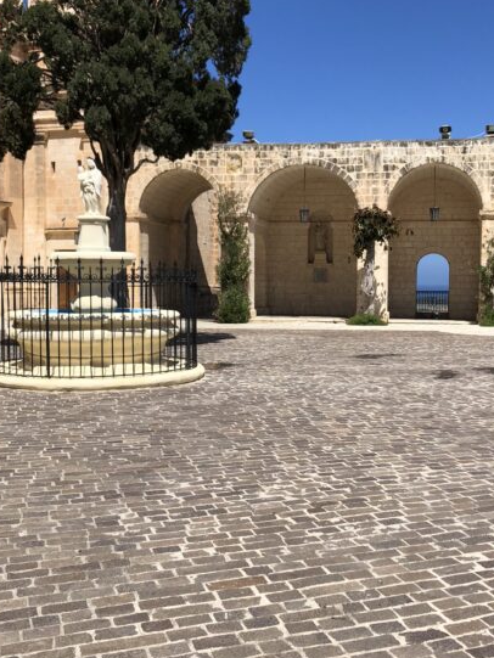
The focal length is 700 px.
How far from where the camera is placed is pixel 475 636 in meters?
3.13

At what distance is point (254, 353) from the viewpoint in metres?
14.8

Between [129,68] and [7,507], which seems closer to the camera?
[7,507]

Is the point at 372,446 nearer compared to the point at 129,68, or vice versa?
the point at 372,446

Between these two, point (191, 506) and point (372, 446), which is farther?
point (372, 446)

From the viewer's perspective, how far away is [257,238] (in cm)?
2600

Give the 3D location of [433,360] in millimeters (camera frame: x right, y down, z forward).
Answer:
(3653, 618, 13515)

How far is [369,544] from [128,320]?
25.1 ft

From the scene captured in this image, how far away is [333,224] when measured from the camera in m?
27.3

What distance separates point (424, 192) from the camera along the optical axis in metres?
26.2

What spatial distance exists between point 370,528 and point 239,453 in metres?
2.12

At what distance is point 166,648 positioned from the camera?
3105mm

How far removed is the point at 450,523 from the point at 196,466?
7.45ft

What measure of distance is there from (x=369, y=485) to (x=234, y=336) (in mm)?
13782

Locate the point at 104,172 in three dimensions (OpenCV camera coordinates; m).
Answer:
(-3.19, -3.52, 15.80)

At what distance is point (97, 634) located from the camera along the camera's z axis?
324cm

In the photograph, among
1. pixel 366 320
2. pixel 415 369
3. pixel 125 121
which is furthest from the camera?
pixel 366 320

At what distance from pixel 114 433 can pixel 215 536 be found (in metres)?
3.10

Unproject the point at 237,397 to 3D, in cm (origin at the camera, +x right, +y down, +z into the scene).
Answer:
(-12, 91, 942)

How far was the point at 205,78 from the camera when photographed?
600 inches

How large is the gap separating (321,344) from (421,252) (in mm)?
11540

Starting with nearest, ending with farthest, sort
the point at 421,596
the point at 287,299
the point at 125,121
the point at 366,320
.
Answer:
the point at 421,596
the point at 125,121
the point at 366,320
the point at 287,299

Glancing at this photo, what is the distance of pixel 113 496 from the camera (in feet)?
17.0
